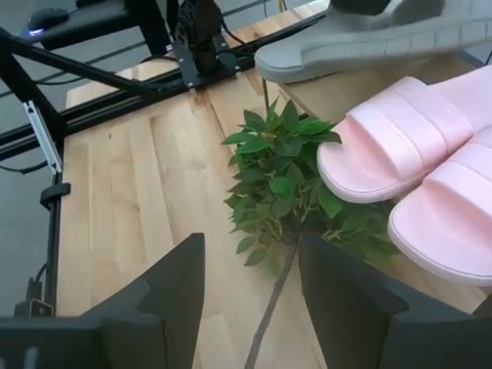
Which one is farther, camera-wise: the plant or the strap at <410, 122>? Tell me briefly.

Farther: the plant

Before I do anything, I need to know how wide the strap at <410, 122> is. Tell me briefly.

Approximately 0.074 m.

